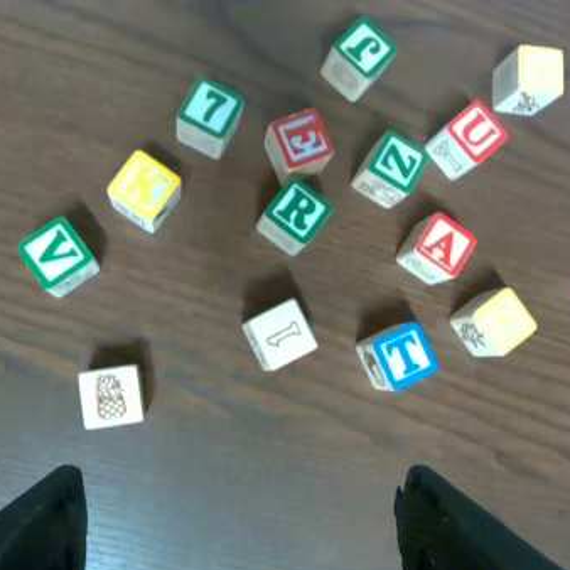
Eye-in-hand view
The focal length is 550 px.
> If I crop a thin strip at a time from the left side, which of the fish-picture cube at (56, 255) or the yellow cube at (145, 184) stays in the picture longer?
the yellow cube
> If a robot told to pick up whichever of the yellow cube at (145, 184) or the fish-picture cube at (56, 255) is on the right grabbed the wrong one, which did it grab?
the fish-picture cube
